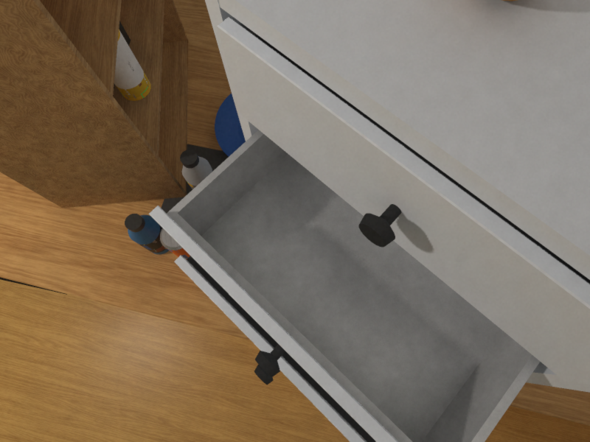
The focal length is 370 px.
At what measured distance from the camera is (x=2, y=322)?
51.38 inches

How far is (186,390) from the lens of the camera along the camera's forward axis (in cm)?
121.8

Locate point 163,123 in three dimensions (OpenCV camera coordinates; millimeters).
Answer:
(-297, -220, 836)

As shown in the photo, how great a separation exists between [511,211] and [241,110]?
0.820ft

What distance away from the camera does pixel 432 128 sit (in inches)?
8.31

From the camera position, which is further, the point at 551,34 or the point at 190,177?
the point at 190,177

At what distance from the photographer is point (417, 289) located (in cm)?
43.4

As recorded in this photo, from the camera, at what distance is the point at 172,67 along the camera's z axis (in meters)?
0.89

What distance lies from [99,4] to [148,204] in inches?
14.79

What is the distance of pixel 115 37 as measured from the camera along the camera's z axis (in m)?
0.51

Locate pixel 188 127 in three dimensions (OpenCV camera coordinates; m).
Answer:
(-0.242, -0.214, 0.843)

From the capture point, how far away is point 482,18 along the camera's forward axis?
0.776 ft

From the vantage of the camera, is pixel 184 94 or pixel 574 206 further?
pixel 184 94

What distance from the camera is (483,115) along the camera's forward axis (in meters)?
0.21

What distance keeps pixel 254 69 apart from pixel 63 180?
55.6 centimetres

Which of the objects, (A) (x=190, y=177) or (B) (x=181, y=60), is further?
(B) (x=181, y=60)

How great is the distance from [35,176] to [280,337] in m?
0.58
